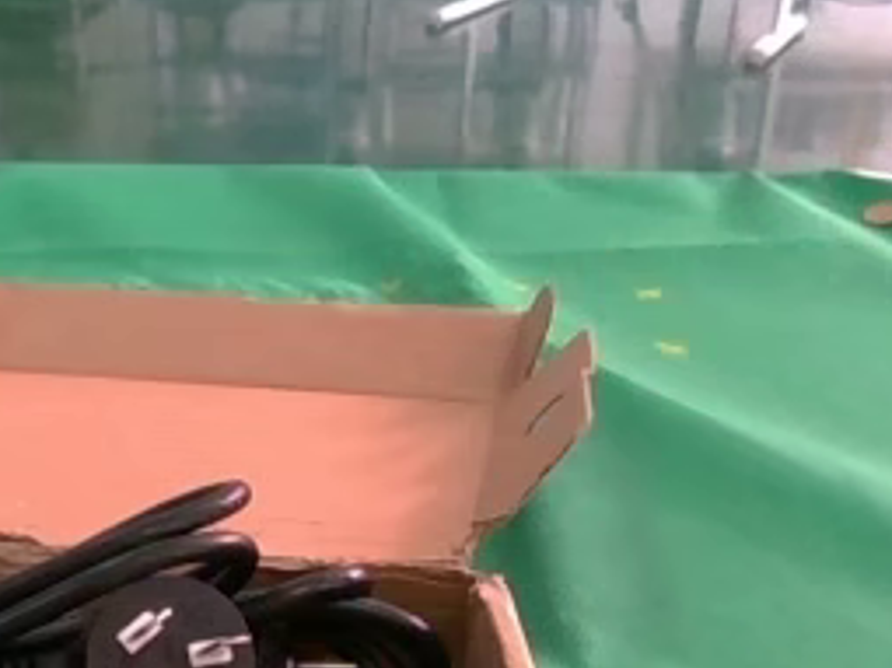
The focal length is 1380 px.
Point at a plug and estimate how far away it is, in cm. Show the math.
Location: (169, 645)
Opposite edges: (85, 661), (253, 661)
Apparent span = 253 - 85 = 168 px
True span ~ 3.7 cm
Depth = focal length * true span / apparent span = 1380 * 3.7 / 168 = 30.4 cm
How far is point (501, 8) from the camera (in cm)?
357.7
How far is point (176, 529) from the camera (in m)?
0.307
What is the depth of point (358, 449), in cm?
50.0
